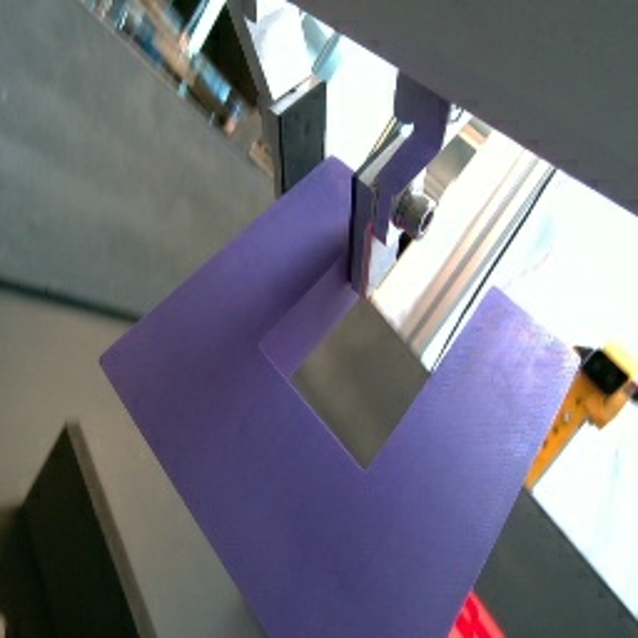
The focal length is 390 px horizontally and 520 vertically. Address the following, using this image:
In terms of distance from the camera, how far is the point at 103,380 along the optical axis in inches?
11.67

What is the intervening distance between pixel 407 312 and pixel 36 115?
0.504 metres

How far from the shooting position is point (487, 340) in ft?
0.541

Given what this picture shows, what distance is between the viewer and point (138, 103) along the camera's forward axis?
15.61 inches

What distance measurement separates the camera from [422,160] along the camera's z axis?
0.163 metres

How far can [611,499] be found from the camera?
562 millimetres

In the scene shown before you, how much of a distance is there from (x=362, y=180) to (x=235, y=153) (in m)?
0.422

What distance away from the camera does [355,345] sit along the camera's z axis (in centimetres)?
58.5

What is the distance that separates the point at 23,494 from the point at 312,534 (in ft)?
0.543

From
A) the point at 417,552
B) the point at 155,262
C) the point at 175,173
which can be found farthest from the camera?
the point at 175,173

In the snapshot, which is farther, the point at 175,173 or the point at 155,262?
the point at 175,173

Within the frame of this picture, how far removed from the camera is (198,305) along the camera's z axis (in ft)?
0.571

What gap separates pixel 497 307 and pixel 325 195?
94mm

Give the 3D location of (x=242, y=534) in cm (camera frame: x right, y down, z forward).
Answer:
(-2.4, 5.5, 13.2)

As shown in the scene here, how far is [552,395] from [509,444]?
2.7cm

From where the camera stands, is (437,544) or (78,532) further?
(78,532)

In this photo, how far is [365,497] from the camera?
0.137 meters

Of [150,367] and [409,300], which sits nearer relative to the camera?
[150,367]

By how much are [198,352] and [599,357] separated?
20.69 inches

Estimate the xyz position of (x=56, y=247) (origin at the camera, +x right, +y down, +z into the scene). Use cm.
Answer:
(-20.7, -4.3, 31.1)

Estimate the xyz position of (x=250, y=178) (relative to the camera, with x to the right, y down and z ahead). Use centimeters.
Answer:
(-9.1, -15.5, 57.3)

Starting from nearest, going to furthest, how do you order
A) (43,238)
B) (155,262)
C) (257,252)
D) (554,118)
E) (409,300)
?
(554,118) < (257,252) < (43,238) < (155,262) < (409,300)

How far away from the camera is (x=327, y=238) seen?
0.191 meters
